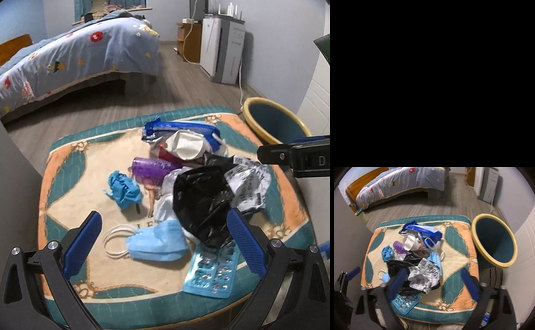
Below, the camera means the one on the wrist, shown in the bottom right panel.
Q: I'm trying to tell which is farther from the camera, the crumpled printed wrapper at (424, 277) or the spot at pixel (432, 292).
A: spot at pixel (432, 292)
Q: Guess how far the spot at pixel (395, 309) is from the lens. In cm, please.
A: 18.3
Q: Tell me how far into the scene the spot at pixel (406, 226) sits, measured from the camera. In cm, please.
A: 27.3
